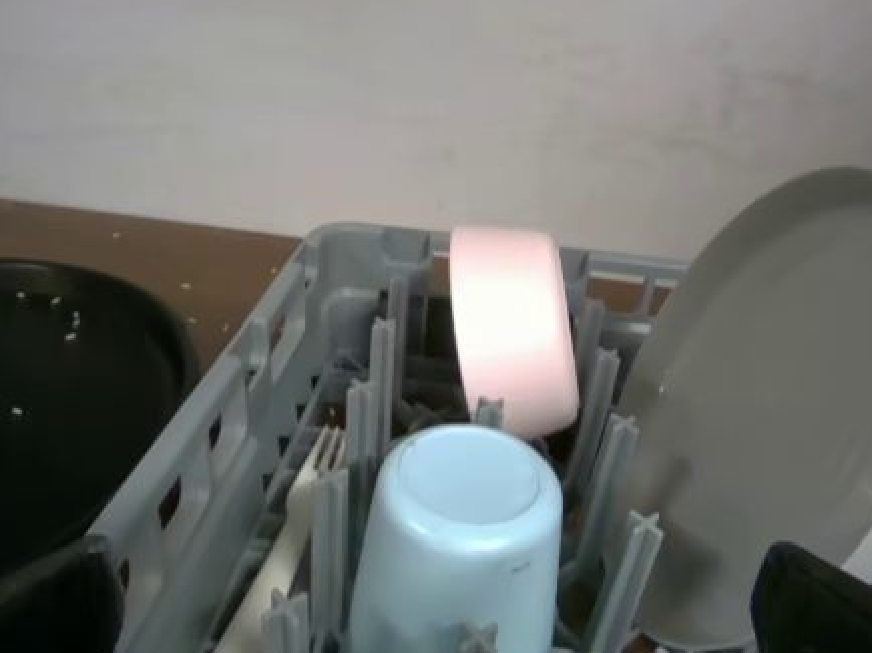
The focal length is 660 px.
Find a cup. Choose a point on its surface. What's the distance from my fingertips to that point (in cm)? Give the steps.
Where the fingertips would meet: pixel (427, 574), depth ≈ 9.5 cm
Cup: pixel (455, 559), depth ≈ 18.3 cm
Ahead = object depth - fingertip depth = 18.3 - 9.5 = 8.8 cm
Right of the fingertips ≈ 0.8 cm
Down from the fingertips ≈ 2.8 cm
Distance = √(ahead² + right² + down²) = √(8.8² + 0.8² + 2.8²) = 9.3 cm
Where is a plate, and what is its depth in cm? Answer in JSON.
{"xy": [816, 398], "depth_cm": 23.6}
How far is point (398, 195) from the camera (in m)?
0.61
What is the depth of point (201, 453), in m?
0.24
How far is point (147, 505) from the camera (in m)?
0.20
